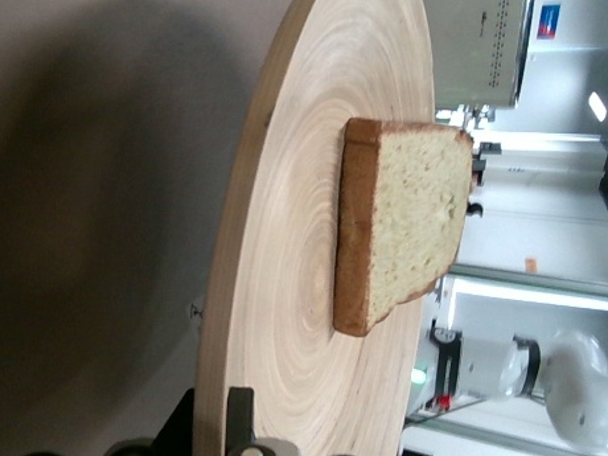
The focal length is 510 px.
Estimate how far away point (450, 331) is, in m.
0.97
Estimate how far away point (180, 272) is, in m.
0.26
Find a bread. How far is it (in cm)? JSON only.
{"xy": [406, 175], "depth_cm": 27.0}
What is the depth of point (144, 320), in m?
0.23
